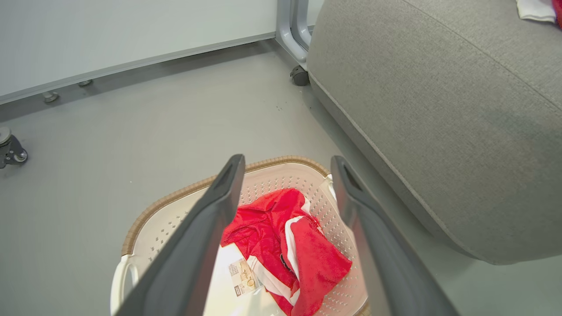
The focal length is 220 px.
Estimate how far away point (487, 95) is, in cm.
24.4
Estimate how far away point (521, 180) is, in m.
0.233
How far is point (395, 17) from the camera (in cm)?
31.5
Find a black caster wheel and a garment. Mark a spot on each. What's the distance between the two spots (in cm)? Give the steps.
Black caster wheel: pixel (299, 75), depth ~ 64.7 cm
Garment: pixel (299, 266), depth ~ 30.4 cm
Difference in the image plane ~ 39.2 cm
Depth difference = 64.7 - 30.4 = 34.3 cm
Straight-line distance = sqrt(difference in the image plane**2 + depth difference**2) = sqrt(39.2**2 + 34.3**2) = 52.1 cm
